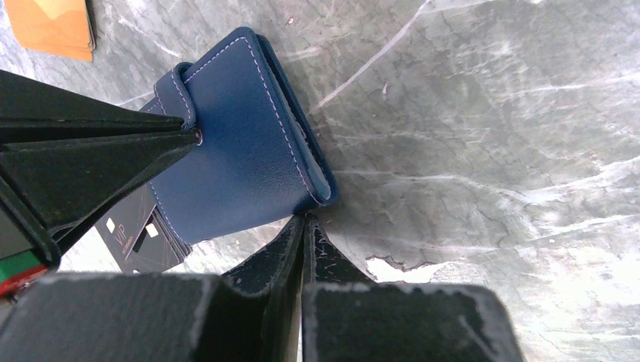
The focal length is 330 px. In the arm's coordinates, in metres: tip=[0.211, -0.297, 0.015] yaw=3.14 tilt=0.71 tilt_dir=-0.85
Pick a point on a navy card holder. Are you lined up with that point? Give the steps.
Navy card holder: pixel (242, 144)
Where the gripper would land if lowered straight down: (310, 217)
Offset right in the picture: about -0.024 m
Offset up in the picture: about 0.035 m
Picture right, in the arm's axes = (cos(yaw), sin(yaw)) = (cos(3.14), sin(3.14)) = (-1.000, 0.002)
Picture up, in the arm's axes = (-sin(yaw), cos(yaw)) = (-0.002, -1.000)
Move = offset right * picture right + offset up * picture up = -0.024 * (-1.000, 0.002) + 0.035 * (-0.002, -1.000) = (0.024, -0.035) m
Goal = tip + move = (0.211, -0.297) + (0.024, -0.035) = (0.235, -0.332) m
Length of the move = sqrt(0.024^2 + (-0.035)^2) = 0.042 m
Lined up (within 0.02 m)? 0.042 >= 0.02, so no
